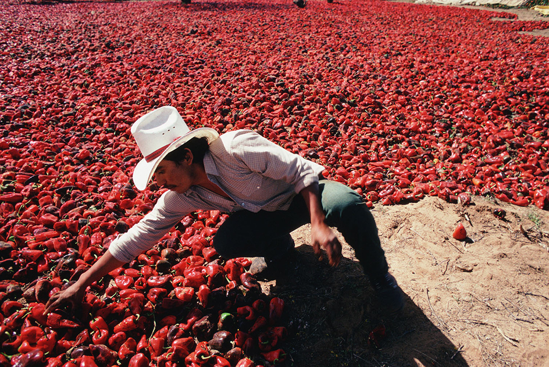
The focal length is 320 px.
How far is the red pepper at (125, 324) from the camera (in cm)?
230.1
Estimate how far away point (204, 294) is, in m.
2.48
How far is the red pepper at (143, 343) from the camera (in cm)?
224.8
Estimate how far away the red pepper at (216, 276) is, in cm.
262.1
